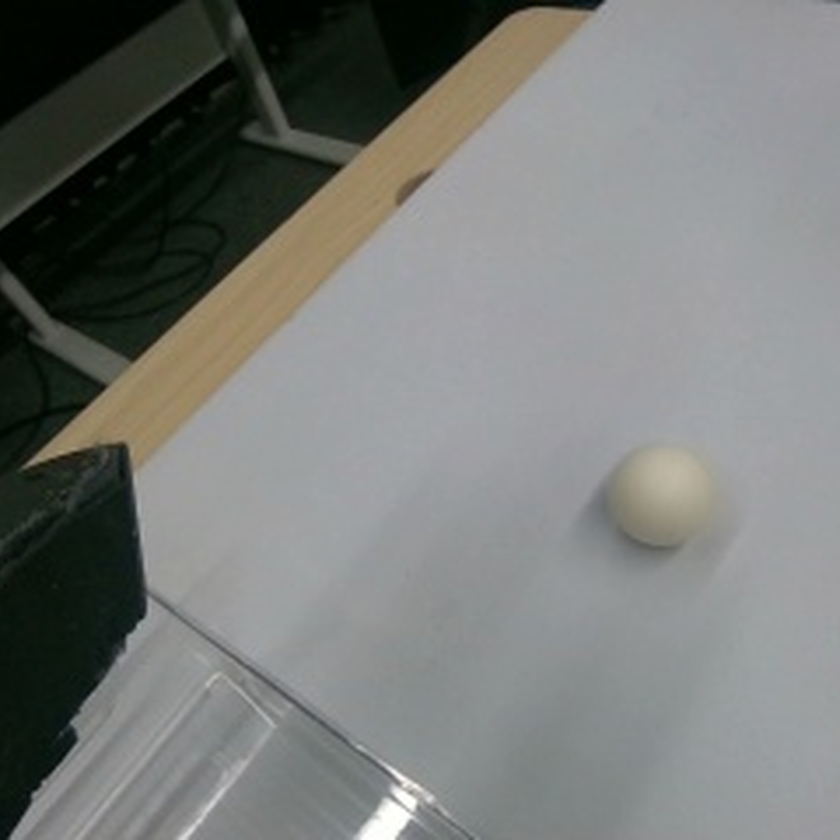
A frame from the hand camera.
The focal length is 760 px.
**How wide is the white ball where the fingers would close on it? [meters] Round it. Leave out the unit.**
0.04

